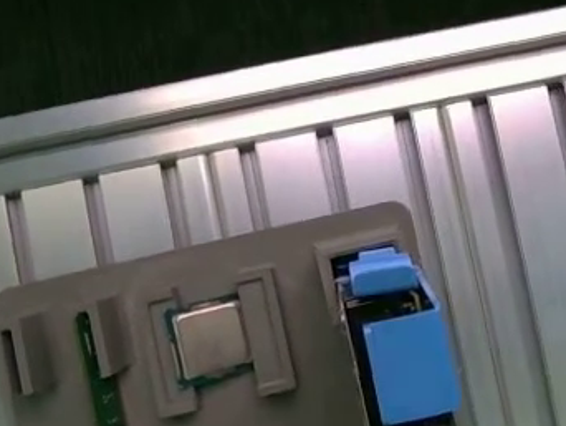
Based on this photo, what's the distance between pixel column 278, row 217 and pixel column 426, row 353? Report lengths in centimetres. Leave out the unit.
16.9

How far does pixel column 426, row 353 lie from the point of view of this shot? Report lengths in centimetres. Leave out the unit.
16.4

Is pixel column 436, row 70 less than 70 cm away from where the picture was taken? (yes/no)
Yes

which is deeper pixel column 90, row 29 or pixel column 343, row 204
pixel column 90, row 29

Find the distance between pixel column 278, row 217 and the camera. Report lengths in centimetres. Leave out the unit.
32.6

